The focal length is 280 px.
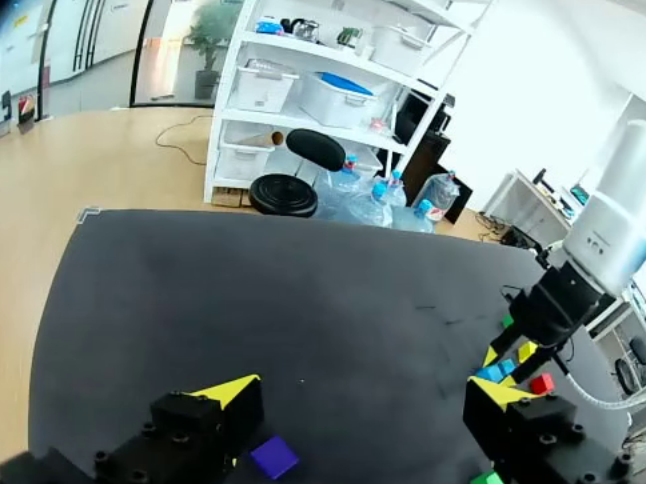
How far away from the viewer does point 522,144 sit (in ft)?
7.017

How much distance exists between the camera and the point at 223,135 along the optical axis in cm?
142.8

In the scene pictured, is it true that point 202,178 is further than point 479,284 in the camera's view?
Yes

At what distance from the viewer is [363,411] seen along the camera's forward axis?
0.839ft

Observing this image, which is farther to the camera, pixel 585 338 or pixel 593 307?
pixel 585 338

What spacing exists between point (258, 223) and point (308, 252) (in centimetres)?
9.2

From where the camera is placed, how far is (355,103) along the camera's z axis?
133.2 cm

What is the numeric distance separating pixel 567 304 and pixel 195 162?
215.6 cm

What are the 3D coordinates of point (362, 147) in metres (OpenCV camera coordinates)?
(0.248, -0.644, 1.812)

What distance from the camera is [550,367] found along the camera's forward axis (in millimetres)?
378

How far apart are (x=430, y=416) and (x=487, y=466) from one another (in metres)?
0.113

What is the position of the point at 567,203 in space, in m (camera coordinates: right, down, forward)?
(2.474, -0.508, 2.066)

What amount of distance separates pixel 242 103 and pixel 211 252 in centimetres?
117.2

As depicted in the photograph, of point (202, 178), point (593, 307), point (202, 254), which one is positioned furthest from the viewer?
point (202, 178)

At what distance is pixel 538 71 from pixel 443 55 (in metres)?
1.029

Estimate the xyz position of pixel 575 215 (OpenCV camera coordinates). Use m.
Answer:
(2.409, -0.364, 1.899)

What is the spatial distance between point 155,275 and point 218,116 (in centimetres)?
120.2

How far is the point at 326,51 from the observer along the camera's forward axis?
113.0 centimetres

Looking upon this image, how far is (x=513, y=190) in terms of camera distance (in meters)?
2.455

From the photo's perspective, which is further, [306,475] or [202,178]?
[202,178]

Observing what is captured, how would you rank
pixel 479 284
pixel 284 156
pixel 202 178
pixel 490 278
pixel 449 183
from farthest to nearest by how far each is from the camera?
pixel 449 183, pixel 202 178, pixel 284 156, pixel 490 278, pixel 479 284

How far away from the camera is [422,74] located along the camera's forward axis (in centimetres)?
171.0

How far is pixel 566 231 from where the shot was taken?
7.046 ft
